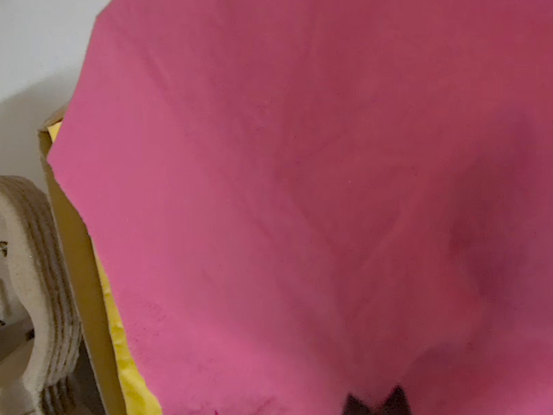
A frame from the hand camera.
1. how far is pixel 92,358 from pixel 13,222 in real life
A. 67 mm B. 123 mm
A
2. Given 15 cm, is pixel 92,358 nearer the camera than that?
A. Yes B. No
B
